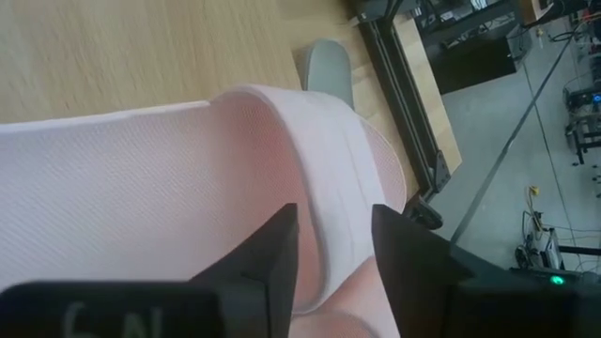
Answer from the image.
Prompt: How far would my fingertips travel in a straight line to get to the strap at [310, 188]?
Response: 1.3 centimeters.

